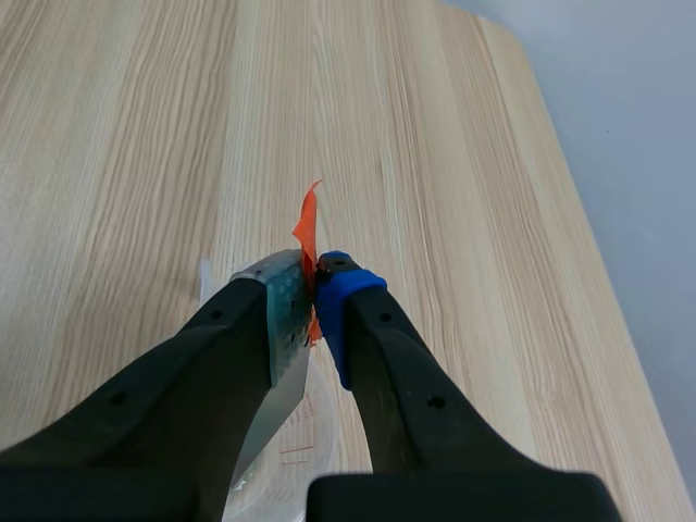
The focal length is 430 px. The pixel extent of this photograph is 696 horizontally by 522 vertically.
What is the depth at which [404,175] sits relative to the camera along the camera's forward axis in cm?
40.0

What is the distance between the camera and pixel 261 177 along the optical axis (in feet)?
1.124

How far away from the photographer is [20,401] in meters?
0.222

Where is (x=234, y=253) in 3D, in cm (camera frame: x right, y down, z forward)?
(-8.6, -0.3, 30.4)

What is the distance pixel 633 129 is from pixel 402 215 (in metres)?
0.457

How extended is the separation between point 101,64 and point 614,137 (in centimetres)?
66.1

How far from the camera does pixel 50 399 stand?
227mm

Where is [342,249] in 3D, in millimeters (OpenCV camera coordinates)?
(-10, -7, 339)

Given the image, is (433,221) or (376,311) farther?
(433,221)

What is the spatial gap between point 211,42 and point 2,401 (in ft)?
1.071

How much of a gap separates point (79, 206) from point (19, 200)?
0.034m

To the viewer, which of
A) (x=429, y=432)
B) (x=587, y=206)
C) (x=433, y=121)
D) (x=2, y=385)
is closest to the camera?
(x=429, y=432)

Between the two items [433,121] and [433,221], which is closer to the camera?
[433,221]

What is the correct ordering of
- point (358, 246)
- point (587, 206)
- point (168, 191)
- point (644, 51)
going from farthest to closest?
point (587, 206) > point (644, 51) > point (358, 246) > point (168, 191)

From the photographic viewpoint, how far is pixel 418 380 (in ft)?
0.233

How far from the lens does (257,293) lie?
98mm

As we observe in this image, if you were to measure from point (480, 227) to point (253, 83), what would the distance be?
24.9cm

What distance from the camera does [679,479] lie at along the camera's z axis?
357mm

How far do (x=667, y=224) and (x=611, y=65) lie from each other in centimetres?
27.5

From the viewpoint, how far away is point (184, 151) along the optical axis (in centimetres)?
32.7

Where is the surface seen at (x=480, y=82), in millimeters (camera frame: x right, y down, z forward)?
(154, -217, 519)

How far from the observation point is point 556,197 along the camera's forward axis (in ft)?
1.543
